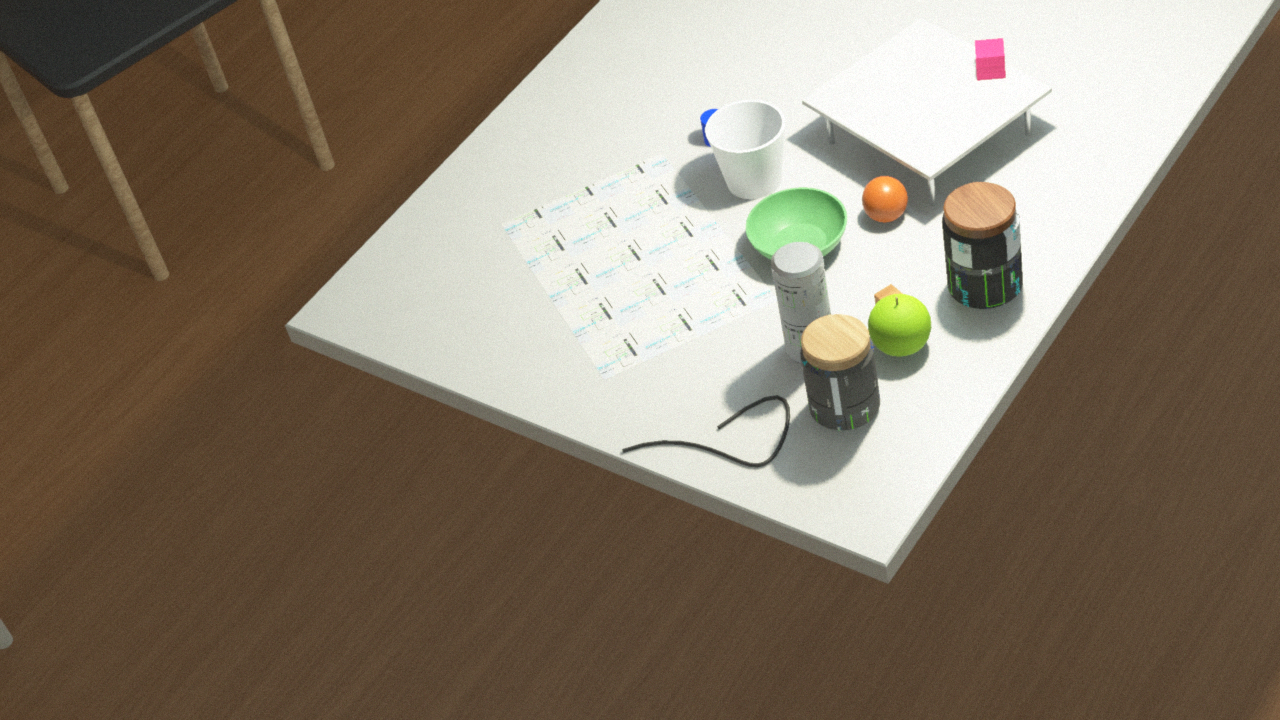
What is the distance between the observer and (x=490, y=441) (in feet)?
11.145

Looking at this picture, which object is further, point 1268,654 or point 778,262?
point 1268,654

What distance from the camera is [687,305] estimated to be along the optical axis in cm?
228.7

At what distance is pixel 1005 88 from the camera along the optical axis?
2.344 meters

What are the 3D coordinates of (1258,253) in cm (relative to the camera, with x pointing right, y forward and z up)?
(100.4, 339.6, 17.3)

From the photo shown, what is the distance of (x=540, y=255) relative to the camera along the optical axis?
2.383 metres

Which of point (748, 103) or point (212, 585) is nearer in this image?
point (748, 103)

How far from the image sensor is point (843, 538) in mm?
2028

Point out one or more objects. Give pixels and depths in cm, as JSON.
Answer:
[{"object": "cup", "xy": [748, 146], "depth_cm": 241.4}, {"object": "jar", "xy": [840, 372], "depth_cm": 206.0}]

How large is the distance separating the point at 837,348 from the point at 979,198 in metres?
0.238

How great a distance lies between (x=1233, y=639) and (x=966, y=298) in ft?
3.159

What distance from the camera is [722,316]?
2.266 m

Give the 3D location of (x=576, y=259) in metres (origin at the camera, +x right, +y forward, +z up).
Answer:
(-0.072, 2.368, 0.114)

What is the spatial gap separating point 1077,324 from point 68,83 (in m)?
1.709

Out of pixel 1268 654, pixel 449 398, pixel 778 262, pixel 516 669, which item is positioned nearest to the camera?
pixel 778 262

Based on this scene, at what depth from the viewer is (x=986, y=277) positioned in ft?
7.106

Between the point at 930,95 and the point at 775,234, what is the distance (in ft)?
0.781

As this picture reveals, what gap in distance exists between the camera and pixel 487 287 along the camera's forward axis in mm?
2361
